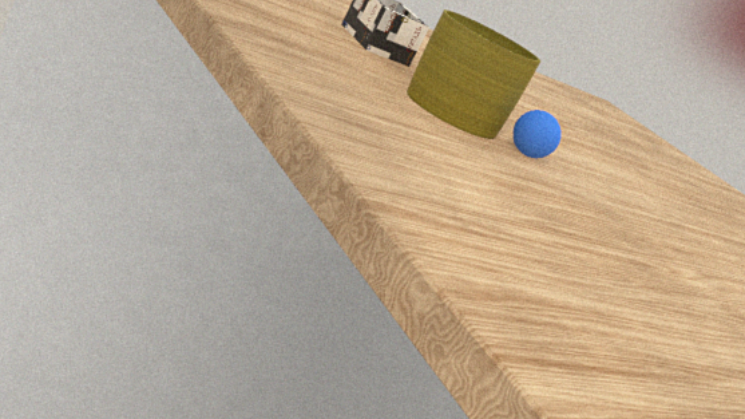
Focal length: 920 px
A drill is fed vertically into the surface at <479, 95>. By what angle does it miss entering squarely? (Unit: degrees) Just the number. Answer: 87
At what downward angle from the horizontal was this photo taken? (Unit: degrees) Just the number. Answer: 19
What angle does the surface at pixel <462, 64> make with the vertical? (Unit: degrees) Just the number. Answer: 1
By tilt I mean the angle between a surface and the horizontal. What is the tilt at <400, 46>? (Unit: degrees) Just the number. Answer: 90
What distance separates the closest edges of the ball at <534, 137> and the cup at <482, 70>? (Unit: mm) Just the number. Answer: 7
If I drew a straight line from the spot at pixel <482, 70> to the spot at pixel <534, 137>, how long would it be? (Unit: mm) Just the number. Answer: 71
